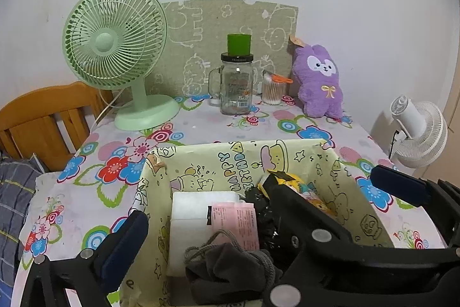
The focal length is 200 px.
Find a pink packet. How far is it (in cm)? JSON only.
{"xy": [237, 217], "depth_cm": 16.8}
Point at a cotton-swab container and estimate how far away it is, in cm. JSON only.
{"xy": [274, 84], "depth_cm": 47.1}
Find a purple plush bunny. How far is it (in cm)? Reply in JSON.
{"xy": [320, 92], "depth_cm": 43.3}
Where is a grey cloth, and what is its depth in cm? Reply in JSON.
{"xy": [226, 273], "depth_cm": 9.4}
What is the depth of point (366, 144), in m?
0.375
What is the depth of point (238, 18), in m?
0.431
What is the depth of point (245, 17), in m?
0.430
